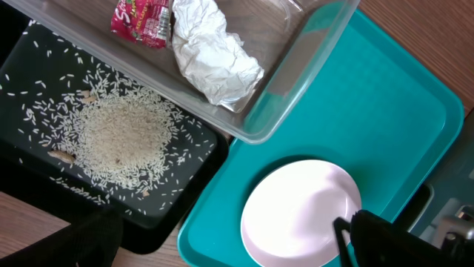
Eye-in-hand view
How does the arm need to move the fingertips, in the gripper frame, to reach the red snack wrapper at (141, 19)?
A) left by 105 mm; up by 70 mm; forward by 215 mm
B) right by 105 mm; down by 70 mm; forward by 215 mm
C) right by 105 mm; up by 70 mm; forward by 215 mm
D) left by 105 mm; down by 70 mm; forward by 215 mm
A

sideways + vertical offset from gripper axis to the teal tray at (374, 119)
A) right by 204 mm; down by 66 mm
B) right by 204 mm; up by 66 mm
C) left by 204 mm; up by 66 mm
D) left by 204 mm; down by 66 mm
A

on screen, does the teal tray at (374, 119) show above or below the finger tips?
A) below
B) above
B

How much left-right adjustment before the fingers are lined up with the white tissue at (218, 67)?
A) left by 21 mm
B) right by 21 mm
A

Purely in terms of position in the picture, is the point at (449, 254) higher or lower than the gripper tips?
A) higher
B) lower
B

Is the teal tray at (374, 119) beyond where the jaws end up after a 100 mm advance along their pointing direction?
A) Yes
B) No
A

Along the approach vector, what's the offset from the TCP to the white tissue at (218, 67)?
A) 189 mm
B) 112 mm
A

